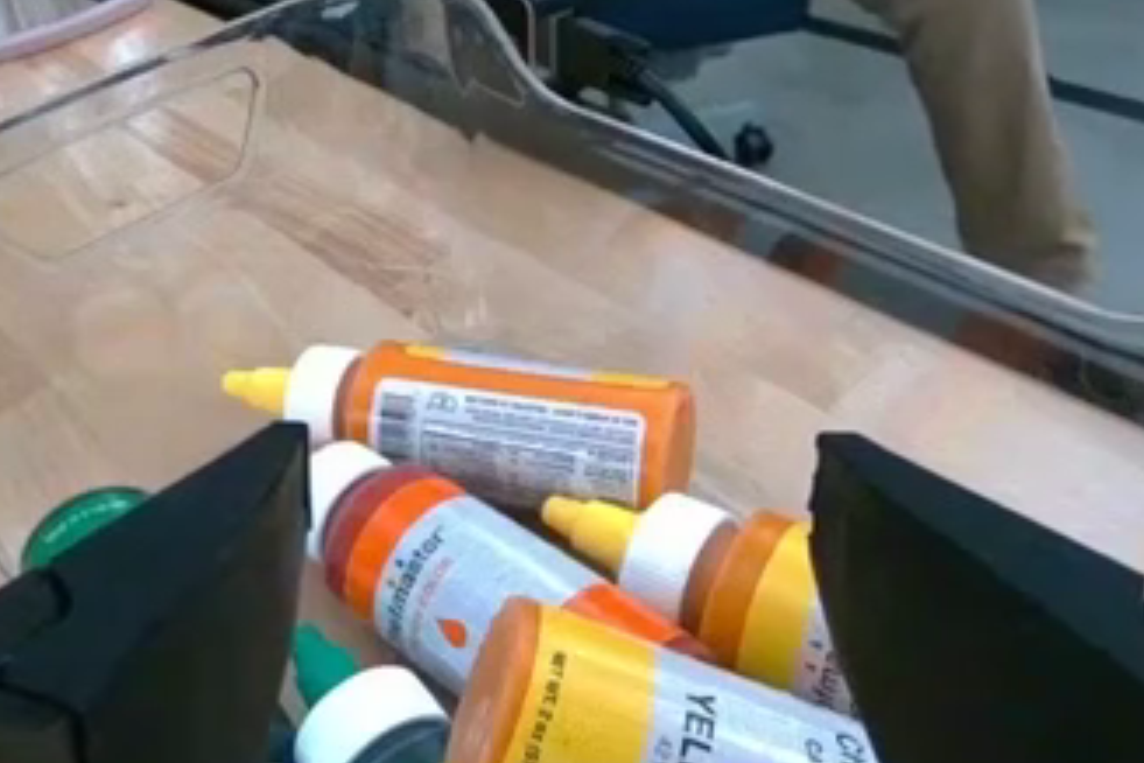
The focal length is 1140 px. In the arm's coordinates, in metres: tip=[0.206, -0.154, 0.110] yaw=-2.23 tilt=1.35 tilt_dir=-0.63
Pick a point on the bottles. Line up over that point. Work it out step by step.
Bottles: pixel (491, 418)
Spot straight below the gripper: below the picture
Error right in the picture ≈ -0.013 m
Error up in the picture ≈ 0.126 m
Picture right, in the arm's axes = (cos(yaw), sin(yaw)) = (cos(-2.23), sin(-2.23)) = (-0.612, -0.790)
Picture up, in the arm's axes = (-sin(yaw), cos(yaw)) = (0.790, -0.612)
Move = error right × picture right + error up × picture up = -0.013 × (-0.612, -0.790) + 0.126 × (0.790, -0.612) = (0.107, -0.067) m
Goal = tip + move = (0.206, -0.154) + (0.107, -0.067) = (0.313, -0.221) m
Length of the move = √(0.107² + (-0.067)²) = 0.126 m
Lined up before moving (within 0.02 m)? 0.126 ≥ 0.02, so no
